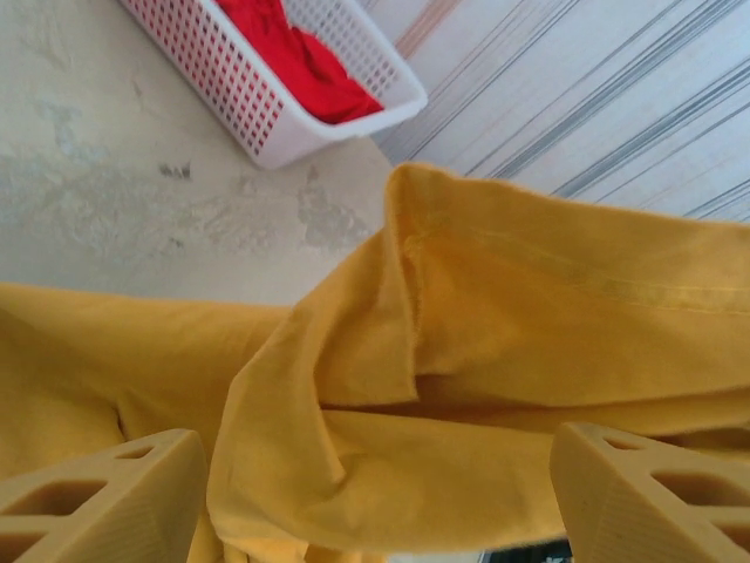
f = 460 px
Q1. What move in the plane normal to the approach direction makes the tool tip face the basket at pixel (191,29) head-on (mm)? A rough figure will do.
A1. left by 162 millimetres, up by 94 millimetres

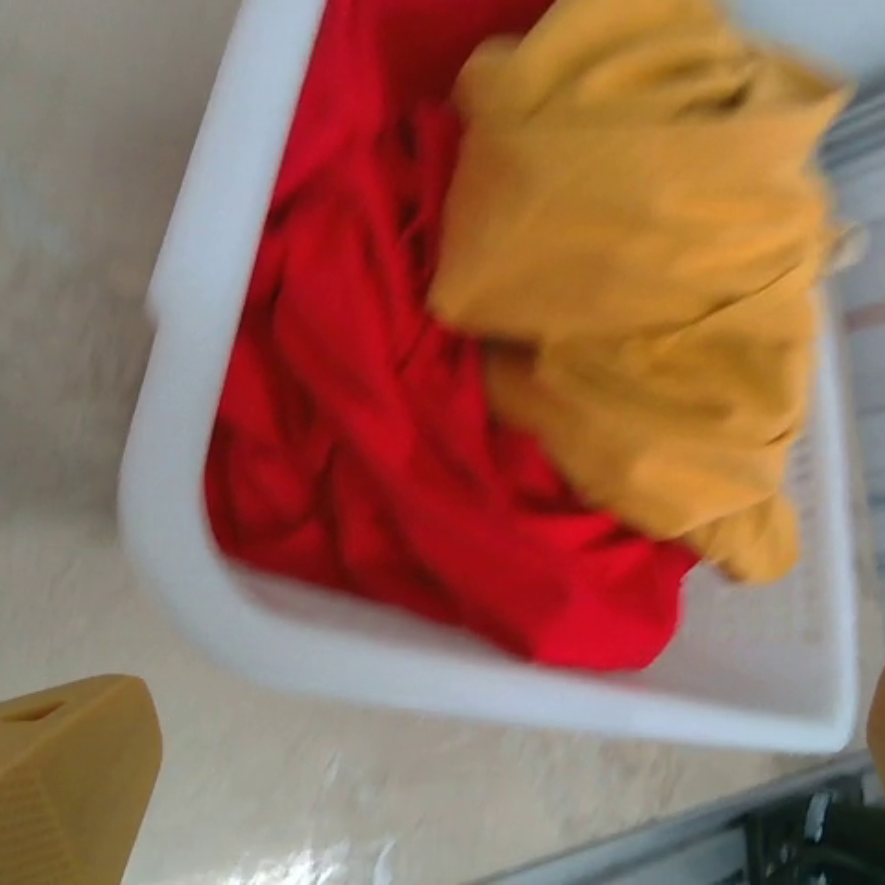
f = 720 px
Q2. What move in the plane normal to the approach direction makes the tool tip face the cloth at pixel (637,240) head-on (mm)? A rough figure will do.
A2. right by 39 millimetres, up by 31 millimetres

